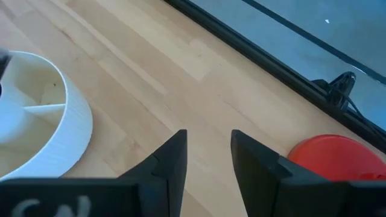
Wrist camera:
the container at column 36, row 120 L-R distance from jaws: Left by 18.7 centimetres.
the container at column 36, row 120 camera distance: 21.9 centimetres.
